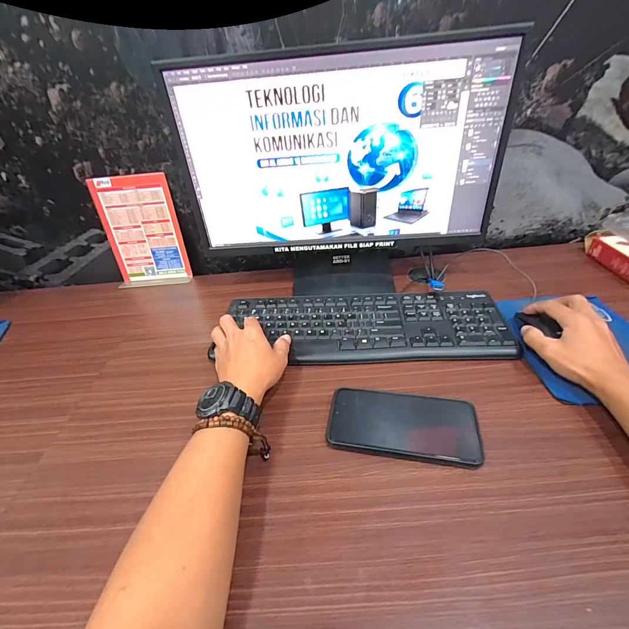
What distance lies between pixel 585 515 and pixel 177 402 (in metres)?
0.448

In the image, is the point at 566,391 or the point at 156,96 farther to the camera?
the point at 156,96

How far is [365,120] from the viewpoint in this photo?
48.1 centimetres

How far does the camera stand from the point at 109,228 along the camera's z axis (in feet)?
2.204

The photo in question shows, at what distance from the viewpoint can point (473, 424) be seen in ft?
1.183

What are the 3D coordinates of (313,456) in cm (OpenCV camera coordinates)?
(-0.1, 15.5, 36.0)

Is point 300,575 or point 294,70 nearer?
point 300,575

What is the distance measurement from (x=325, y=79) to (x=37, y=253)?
2.309 feet

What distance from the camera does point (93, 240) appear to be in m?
0.701

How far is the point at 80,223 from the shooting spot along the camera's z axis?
0.675 metres

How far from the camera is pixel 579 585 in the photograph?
255 millimetres

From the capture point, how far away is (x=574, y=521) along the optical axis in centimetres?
29.0

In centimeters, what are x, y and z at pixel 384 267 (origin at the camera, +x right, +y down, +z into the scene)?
(14.2, -9.5, 66.9)

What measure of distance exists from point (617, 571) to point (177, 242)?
0.763 m

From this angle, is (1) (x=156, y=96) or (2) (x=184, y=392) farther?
(1) (x=156, y=96)

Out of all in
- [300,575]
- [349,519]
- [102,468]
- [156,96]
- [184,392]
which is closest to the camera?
[300,575]

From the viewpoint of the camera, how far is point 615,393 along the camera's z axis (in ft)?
1.131

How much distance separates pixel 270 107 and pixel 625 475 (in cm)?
60.6

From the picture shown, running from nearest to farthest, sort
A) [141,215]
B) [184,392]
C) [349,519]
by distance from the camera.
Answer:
[349,519], [184,392], [141,215]

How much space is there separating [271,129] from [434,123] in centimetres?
24.1

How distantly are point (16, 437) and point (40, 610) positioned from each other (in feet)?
0.709

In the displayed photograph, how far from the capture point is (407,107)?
47.0 centimetres

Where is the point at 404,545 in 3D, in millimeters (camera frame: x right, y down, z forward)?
(78, 200, 285)
